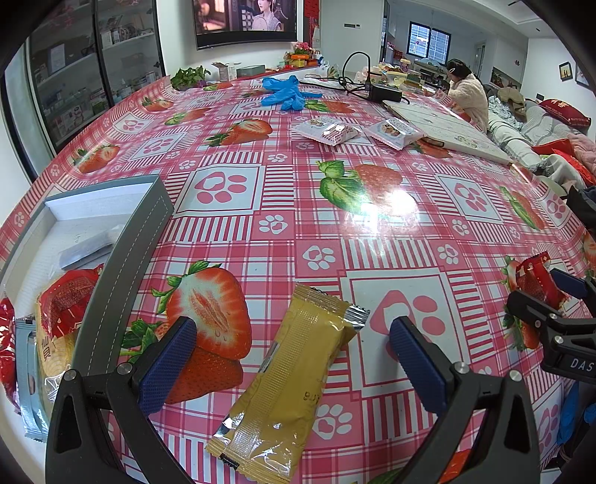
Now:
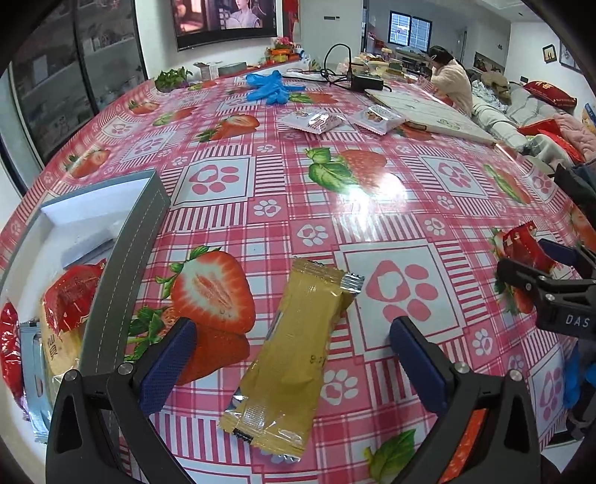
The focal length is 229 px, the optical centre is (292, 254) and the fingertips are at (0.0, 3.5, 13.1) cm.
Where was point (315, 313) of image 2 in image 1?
[314, 346]
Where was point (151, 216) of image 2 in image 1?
[152, 224]
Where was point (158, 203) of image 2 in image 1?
[159, 210]
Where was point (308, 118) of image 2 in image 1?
[323, 128]
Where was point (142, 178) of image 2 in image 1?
[145, 182]
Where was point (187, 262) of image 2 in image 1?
[185, 277]
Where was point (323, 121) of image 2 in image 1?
[339, 132]
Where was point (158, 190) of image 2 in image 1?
[161, 196]
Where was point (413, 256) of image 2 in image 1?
[422, 286]
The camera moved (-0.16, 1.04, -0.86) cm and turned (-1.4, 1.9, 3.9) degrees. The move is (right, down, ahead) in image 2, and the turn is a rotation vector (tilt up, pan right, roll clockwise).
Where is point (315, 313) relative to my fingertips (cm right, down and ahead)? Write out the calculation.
Same point in image 1: (314, 346)
Lens distortion: too large to triangulate
Depth by eye ≈ 10.2 cm
Right of the camera = (x − centre x) × depth / focal length = (315 − 292) × 10.2 / 229 = 1.0 cm
Down from the camera = (y − centre y) × depth / focal length = (313 − 254) × 10.2 / 229 = 2.6 cm
From the fingertips = (right, down, depth) − fingertips = (1.0, 2.6, 10.2) − (0.0, 3.5, 13.1) = (1.0, -0.9, -2.9) cm
If I closed now, would that point be between the fingertips? maybe
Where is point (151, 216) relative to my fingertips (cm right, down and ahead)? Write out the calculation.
Same point in image 1: (152, 224)
Lens distortion: large, but it mostly cancels out here
Corrected for the turn = (152, 224) rotated by (1.4, -1.9, -3.9) degrees = (139, 228)
Shift in x = 139 − 151 = -12 px
Pixels from centre = 139 − 292 = -153 px
Depth = (focal length × move right − pixels from centre × move ahead) / shift = (229 × (-0.16) − (-153) × (-0.86)) / (-12) = (-36.64 − 131.58) / (-12) = -168.22 / (-12) = 14.0 cm
Right of the camera ≈ -10.0 cm
Down from the camera ≈ -2.7 cm
From the fingertips = (right, down, depth) − fingertips = (-10.0, -2.7, 14.0) − (0.0, 3.5, 13.1) = (-10.0, -6.2, 0.9) cm
If I closed now, would that point be between the fingertips? no
